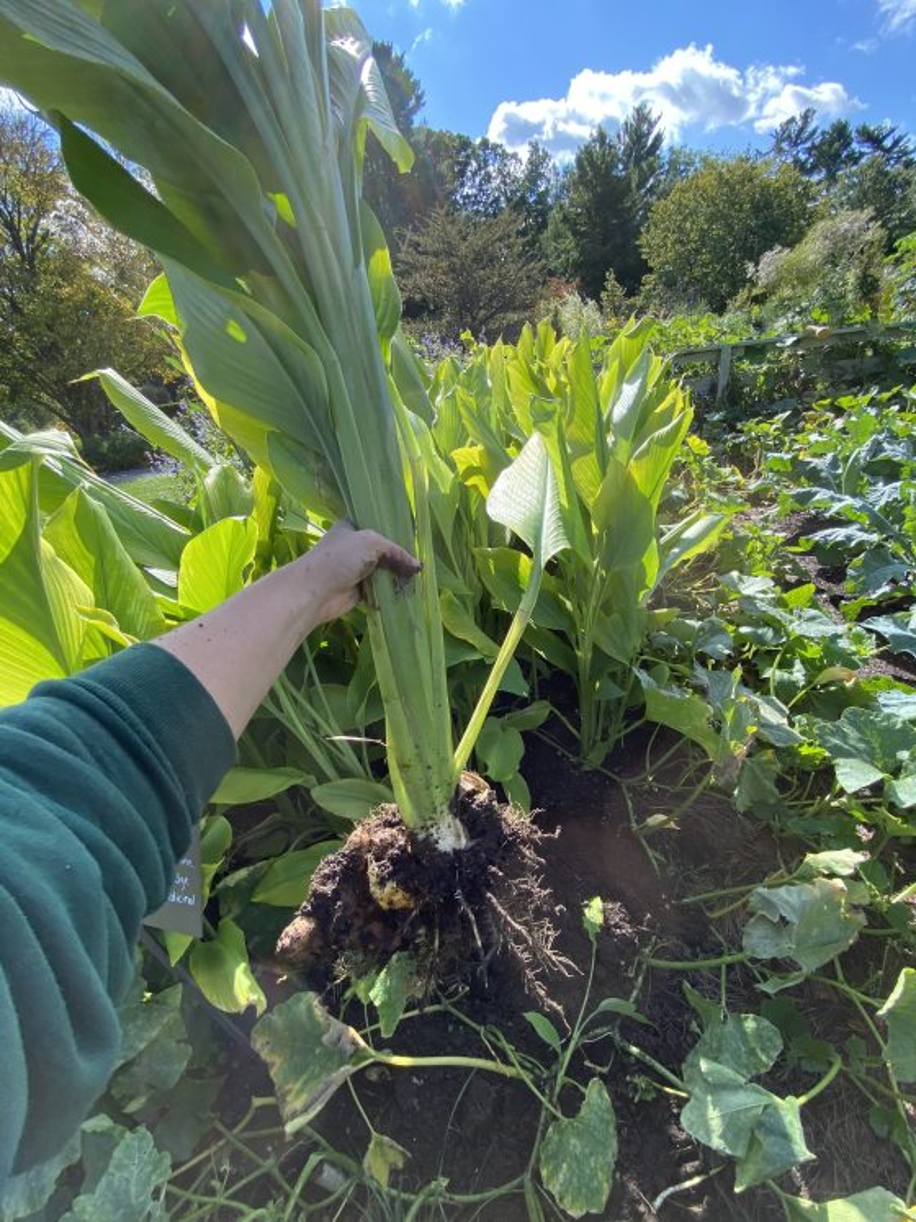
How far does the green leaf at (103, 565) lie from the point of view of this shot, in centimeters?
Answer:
It's 97.9 cm away.
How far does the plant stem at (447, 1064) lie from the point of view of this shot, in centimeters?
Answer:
It's 88.0 cm away.
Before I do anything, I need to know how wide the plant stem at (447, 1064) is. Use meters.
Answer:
About 0.012 m, judging by the image.
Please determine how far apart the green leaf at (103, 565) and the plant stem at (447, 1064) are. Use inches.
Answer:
I'd say 30.6 in.
